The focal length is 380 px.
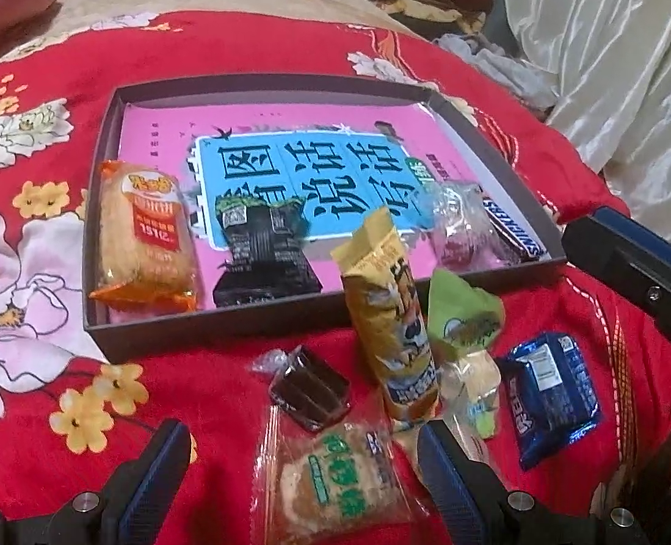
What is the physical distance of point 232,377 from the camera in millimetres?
152

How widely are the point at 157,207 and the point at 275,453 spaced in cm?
13.5

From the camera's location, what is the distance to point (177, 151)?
24.5 centimetres

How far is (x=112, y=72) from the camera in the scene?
1.024 feet

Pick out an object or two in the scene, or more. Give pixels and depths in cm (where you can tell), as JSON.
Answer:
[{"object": "dark brown candy", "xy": [312, 387], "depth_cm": 15.1}, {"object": "blue Oreo pack", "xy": [551, 393], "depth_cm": 17.9}, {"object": "red flowered bedspread", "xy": [10, 299], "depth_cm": 15.9}, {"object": "orange bread pack", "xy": [145, 241], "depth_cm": 15.6}, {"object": "clear cookie pack", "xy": [337, 482]}, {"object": "white curtain", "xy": [651, 43]}]

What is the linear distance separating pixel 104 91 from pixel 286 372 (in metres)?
0.328

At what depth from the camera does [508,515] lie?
62 millimetres

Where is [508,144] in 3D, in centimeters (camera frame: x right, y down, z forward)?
(18.3, -14.0, 35.7)

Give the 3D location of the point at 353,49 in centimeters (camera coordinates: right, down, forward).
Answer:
(3.1, -32.6, 47.8)

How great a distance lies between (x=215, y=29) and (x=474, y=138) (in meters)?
0.386

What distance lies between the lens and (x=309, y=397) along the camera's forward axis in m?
0.150

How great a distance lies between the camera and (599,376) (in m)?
0.213

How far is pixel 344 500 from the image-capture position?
12.5 centimetres

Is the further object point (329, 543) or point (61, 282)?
point (61, 282)

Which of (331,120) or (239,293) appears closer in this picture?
(239,293)

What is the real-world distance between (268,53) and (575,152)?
1.387ft

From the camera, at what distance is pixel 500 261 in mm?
227

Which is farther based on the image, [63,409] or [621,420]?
[621,420]
